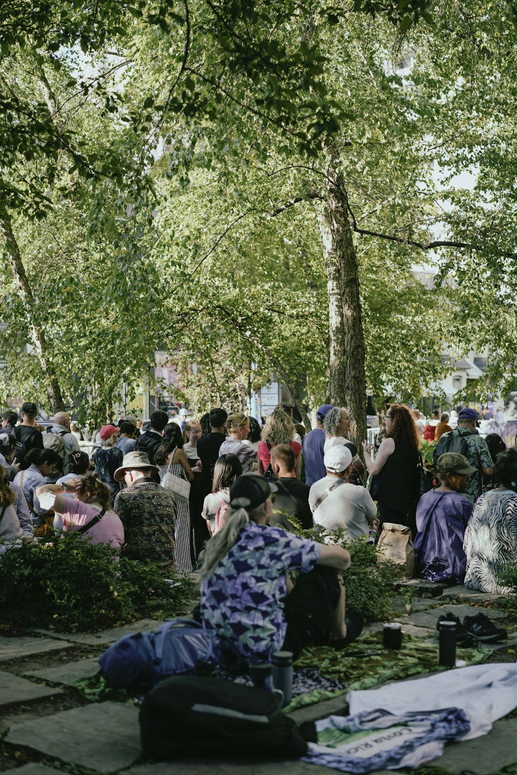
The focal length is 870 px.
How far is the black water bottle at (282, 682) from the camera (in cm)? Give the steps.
Edge pixels: (282, 650), (284, 707)
True size ≈ 31.7 cm
Size in pixels = √((284 − 282)² + (707 − 650)²) = 57 px
Distance from the camera = focal length × true size ÷ size in pixels = 870 × 31.7 ÷ 57 = 483.8 cm
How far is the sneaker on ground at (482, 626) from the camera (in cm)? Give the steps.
Edge pixels: (465, 616), (500, 640)
True size ≈ 31.9 cm
Size in pixels = √((500 − 465)² + (640 − 616)²) = 42 px
Distance from the camera = focal length × true size ÷ size in pixels = 870 × 31.9 ÷ 42 = 660.8 cm
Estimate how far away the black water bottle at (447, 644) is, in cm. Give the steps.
Edge pixels: (447, 621), (447, 668)
True size ≈ 31.1 cm
Size in pixels = 668 − 621 = 47 px
Distance from the camera = focal length × true size ÷ size in pixels = 870 × 31.1 ÷ 47 = 575.7 cm
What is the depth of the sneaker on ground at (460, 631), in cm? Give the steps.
Edge pixels: (438, 617), (476, 644)
True size ≈ 33.9 cm
Size in pixels = √((476 − 438)² + (644 − 617)²) = 47 px
Distance from the camera = focal length × true size ÷ size in pixels = 870 × 33.9 ÷ 47 = 627.5 cm
